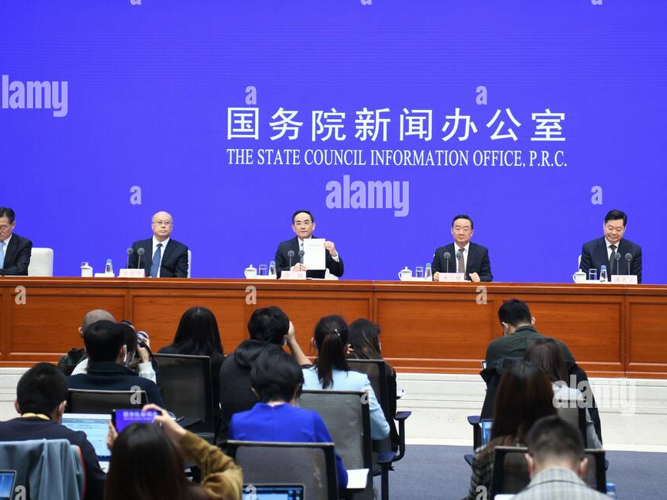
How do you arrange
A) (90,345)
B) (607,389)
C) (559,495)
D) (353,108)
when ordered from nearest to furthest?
(559,495), (90,345), (607,389), (353,108)

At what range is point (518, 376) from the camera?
316cm

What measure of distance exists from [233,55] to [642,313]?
177 inches

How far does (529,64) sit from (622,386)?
3446 millimetres

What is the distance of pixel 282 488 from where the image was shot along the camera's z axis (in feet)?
8.55

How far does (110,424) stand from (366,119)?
6.18 m

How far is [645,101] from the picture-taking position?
856 centimetres

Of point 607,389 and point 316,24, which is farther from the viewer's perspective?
point 316,24

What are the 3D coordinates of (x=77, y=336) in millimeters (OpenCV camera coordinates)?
(-1789, 606, 6857)

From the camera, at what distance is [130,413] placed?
105 inches

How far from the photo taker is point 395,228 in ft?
29.1

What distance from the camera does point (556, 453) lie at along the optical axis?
2287mm

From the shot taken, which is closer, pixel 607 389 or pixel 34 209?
pixel 607 389

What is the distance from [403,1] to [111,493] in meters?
7.28

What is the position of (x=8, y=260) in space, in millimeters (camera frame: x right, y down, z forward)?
(-2545, 83, 7686)

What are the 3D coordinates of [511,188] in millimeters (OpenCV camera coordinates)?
(1620, -560, 8768)

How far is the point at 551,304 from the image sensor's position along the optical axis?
6535 mm

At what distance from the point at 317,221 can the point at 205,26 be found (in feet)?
6.85

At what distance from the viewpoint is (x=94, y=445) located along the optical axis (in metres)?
3.35

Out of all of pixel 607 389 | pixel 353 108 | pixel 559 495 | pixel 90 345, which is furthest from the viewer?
pixel 353 108

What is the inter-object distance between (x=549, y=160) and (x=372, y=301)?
289 cm

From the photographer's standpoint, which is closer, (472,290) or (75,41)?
(472,290)

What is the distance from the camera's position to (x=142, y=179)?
356 inches
